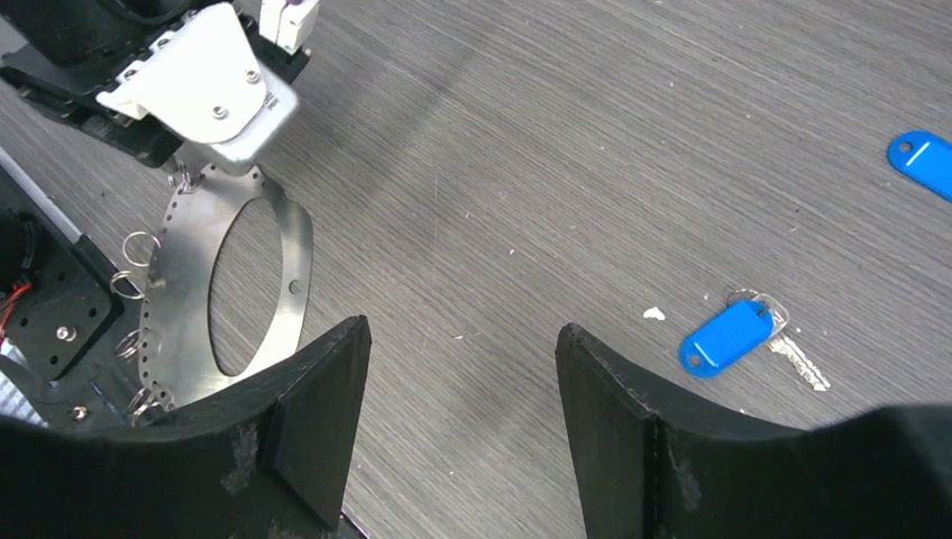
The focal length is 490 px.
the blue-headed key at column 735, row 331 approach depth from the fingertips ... 4.9 cm
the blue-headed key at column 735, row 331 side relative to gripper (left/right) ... right
